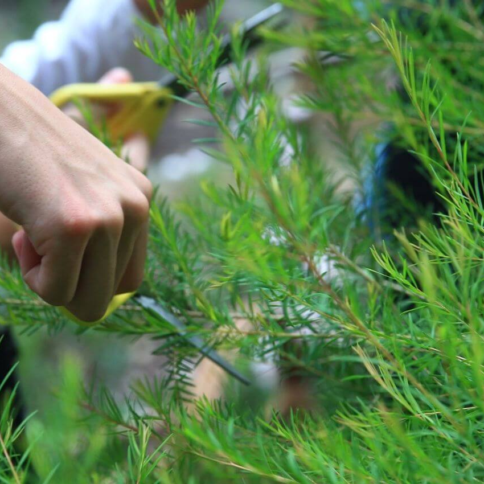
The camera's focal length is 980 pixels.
<question>What's the z-distance of the scissor blade seen at (190, 339) from the camera, in cm? Reply in plain English.</question>
<answer>I'd estimate 50.8 centimeters.</answer>
<question>Tell me how far into the scene the yellow pruning shears seen at (130, 103) sits, measured from the camera. Report lengths in cm. Reply in plain English.</question>
<answer>It's roughly 74.7 centimeters from the lens.</answer>
<question>Say whether pixel (44, 181) is located less than 88 centimeters from the camera that shot this. Yes or no?</question>
<answer>Yes</answer>
<question>Need to know if pixel (380, 153) is further from the camera than pixel (105, 209). Yes or no?</question>
<answer>Yes</answer>
<question>Does pixel (89, 68) fall at a range of less than 170 centimeters from the camera? Yes or no?</question>
<answer>Yes</answer>
<question>Distance, the yellow pruning shears seen at (130, 103) to the scissor blade seen at (190, 339), in cm? Reply in plain English.</question>
<answer>They're about 29.0 centimeters apart.</answer>
